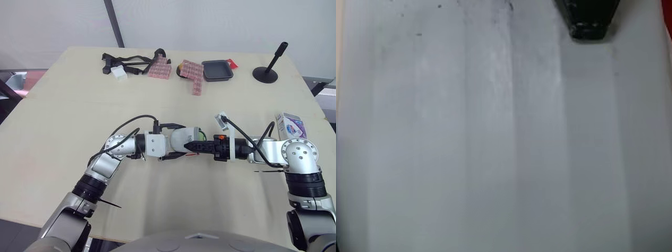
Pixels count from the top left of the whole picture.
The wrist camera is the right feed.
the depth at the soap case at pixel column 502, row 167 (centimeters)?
6.8 centimetres
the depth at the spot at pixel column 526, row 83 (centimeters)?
7.1 centimetres
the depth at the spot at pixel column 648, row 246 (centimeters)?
6.9 centimetres
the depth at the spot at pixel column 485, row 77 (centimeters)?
7.2 centimetres
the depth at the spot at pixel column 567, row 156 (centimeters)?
6.8 centimetres
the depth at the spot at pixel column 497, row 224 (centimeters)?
6.7 centimetres
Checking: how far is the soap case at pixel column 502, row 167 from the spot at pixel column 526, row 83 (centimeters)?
1.4 centimetres
